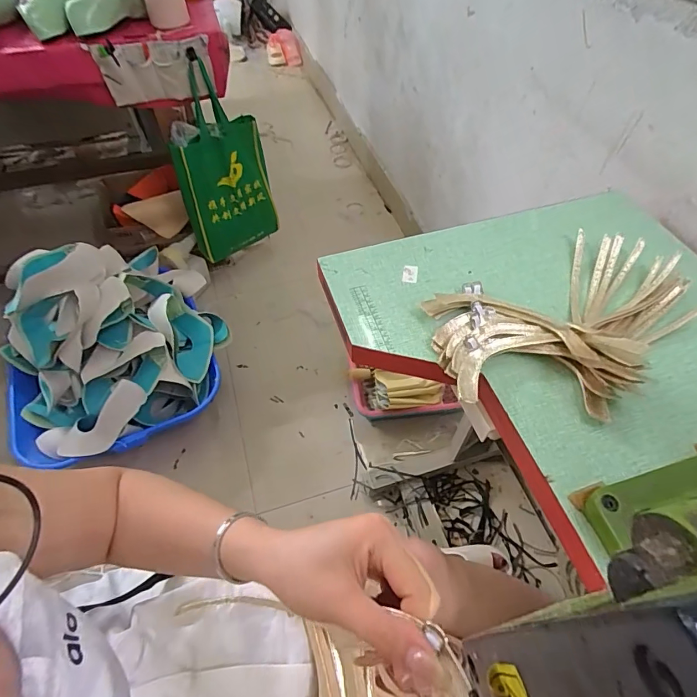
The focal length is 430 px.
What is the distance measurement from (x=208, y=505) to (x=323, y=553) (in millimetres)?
140

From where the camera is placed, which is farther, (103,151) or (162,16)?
(103,151)

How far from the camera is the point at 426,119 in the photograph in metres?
1.466

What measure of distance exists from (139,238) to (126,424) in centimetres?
80.4

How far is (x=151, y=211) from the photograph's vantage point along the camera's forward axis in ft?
4.936

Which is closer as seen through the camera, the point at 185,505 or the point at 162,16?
the point at 185,505

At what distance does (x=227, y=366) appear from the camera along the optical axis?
1.347m

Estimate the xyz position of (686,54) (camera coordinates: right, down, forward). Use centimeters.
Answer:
(48.4, -42.1, 60.9)

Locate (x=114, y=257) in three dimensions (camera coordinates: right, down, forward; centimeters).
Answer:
(-63.2, -24.7, 115.2)

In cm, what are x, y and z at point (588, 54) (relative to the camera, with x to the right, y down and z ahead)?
(43.6, -53.4, 77.2)

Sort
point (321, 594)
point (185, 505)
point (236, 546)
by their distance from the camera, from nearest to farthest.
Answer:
1. point (321, 594)
2. point (236, 546)
3. point (185, 505)

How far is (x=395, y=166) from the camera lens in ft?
5.901

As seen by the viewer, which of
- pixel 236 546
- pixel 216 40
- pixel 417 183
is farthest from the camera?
pixel 417 183

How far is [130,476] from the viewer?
15.28 inches

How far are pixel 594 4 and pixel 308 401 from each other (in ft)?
3.646

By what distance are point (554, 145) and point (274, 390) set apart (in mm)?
982

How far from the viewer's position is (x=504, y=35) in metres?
0.964

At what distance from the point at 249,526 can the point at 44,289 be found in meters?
0.957

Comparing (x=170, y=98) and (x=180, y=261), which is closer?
(x=170, y=98)

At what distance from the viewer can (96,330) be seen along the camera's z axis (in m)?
1.055

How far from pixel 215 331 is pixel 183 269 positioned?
34.2cm

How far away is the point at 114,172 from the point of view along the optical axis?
1.900 meters

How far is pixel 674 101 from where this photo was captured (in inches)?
25.50
